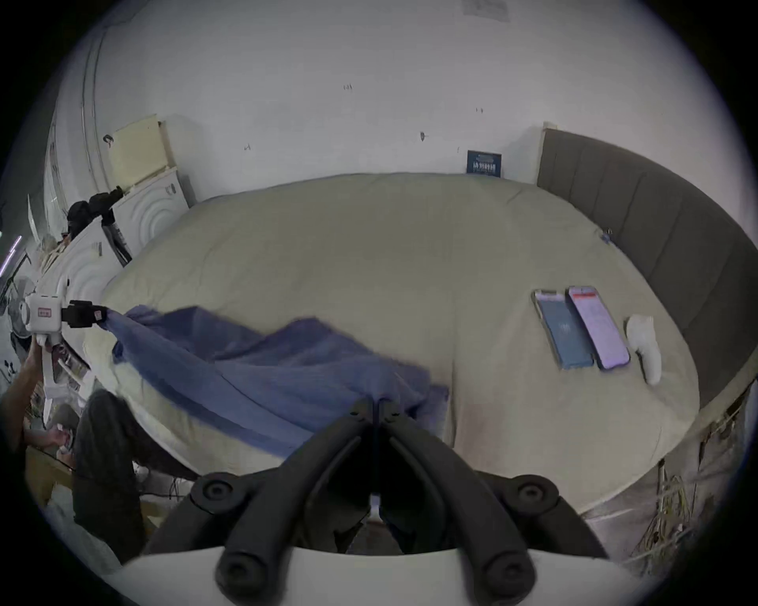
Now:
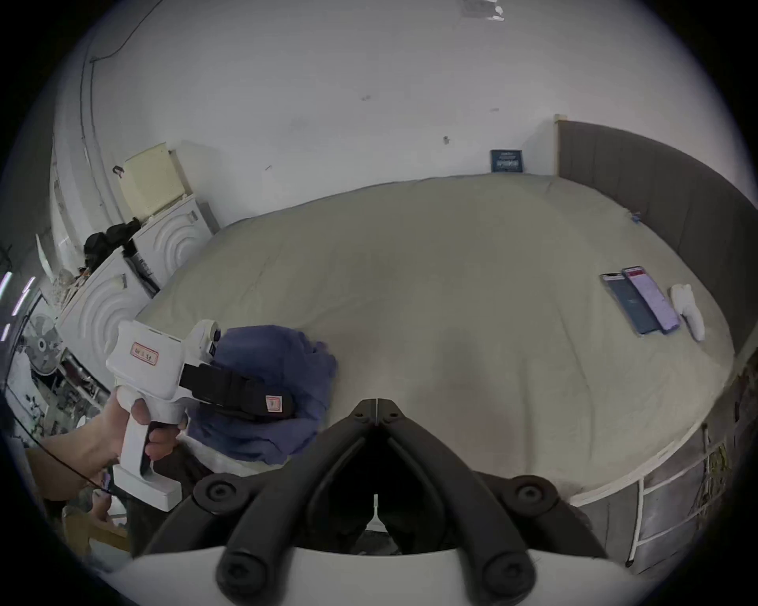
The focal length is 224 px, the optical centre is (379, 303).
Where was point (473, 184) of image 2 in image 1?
[441, 184]
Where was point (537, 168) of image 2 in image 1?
[515, 174]
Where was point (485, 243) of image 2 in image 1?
[412, 245]
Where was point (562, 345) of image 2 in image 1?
[448, 365]
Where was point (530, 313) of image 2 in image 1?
[424, 324]
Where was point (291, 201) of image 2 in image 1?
[266, 182]
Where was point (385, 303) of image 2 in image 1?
[289, 295]
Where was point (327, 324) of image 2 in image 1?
[238, 309]
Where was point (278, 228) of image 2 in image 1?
[242, 210]
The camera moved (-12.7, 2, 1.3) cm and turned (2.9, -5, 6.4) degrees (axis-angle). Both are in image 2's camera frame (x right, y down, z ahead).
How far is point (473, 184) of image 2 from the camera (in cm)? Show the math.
Same point in image 1: (441, 184)
Lens distortion: too large to triangulate
Depth ≈ 75.4 cm
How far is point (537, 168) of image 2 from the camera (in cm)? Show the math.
Same point in image 1: (515, 174)
Lens distortion: too large to triangulate
Depth ≈ 84.7 cm
